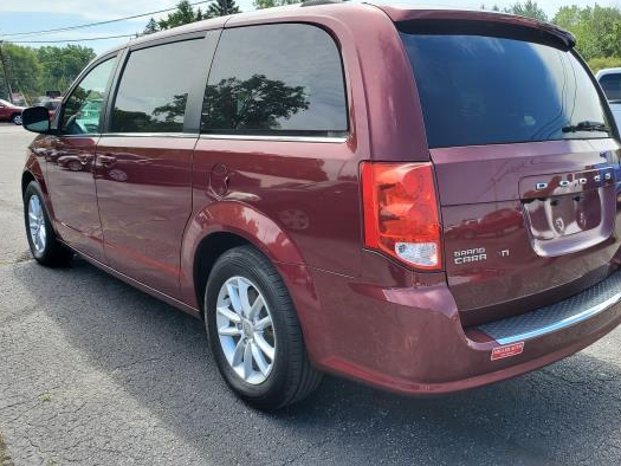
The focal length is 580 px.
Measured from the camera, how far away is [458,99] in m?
2.21

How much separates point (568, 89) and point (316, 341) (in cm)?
168

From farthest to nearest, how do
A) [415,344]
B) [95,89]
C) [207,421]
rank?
1. [95,89]
2. [207,421]
3. [415,344]

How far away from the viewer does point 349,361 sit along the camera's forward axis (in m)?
2.24

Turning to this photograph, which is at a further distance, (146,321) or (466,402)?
(146,321)

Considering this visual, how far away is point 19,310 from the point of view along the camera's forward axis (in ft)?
13.5

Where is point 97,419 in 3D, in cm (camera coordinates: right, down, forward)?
(-96, 84, 271)

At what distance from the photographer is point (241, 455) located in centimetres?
242

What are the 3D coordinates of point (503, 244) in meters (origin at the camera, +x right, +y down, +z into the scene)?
(0.72, 0.04, 2.14)

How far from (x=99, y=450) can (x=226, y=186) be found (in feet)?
4.05

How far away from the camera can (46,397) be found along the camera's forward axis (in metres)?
2.91

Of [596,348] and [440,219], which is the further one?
[596,348]

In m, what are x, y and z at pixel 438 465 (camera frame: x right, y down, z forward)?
(0.51, 0.93, 2.33)

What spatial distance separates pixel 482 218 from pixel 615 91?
30.6ft

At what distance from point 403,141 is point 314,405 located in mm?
1392

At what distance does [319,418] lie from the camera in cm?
269

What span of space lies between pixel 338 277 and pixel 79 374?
174 cm

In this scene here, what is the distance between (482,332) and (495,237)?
35 cm

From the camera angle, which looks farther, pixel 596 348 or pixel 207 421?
pixel 596 348

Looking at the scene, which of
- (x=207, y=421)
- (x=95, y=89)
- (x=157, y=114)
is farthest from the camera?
(x=95, y=89)

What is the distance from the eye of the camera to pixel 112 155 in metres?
3.60

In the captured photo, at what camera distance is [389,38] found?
2.18m

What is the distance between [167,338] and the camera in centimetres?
361
